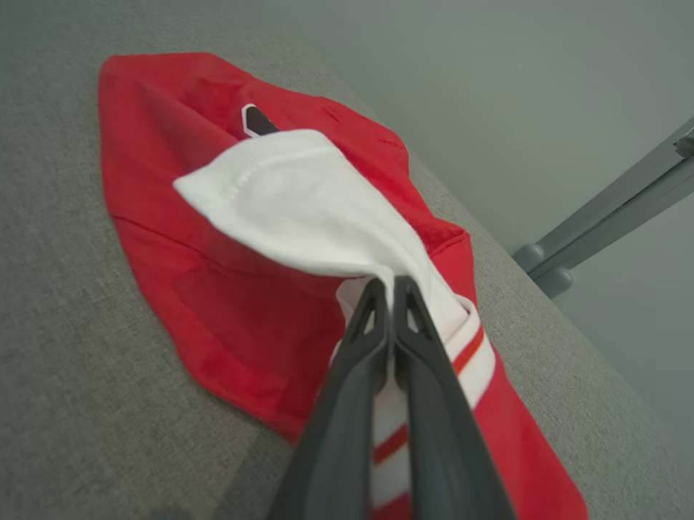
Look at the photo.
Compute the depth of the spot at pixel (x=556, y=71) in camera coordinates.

41.7 cm

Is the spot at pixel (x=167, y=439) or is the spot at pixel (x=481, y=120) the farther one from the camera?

the spot at pixel (x=481, y=120)

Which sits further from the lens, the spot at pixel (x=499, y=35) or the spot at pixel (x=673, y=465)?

the spot at pixel (x=499, y=35)

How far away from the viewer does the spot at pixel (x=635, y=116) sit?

38.3 cm

